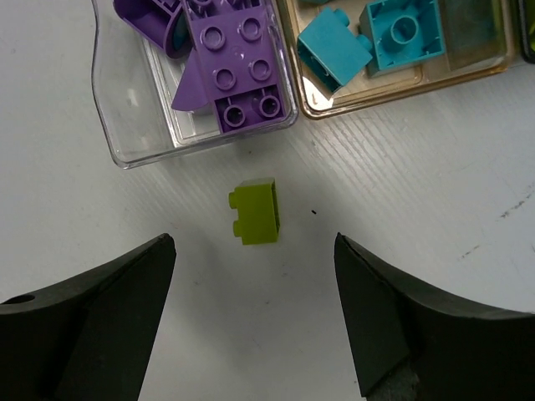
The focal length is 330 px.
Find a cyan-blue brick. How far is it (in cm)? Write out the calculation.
Location: (334, 54)
Edge pixels: (310, 23), (357, 73)
Span in the image = √((357 - 310)² + (73 - 23)²) = 69 px
True span ≈ 3.1 cm
Depth = focal length × true span / span in the image = 330 × 3.1 / 69 = 14.8 cm
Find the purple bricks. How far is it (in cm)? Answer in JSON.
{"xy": [238, 58], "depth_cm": 13.6}
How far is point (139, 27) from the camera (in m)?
0.16
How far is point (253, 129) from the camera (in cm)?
13.5
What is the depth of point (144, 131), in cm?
19.9
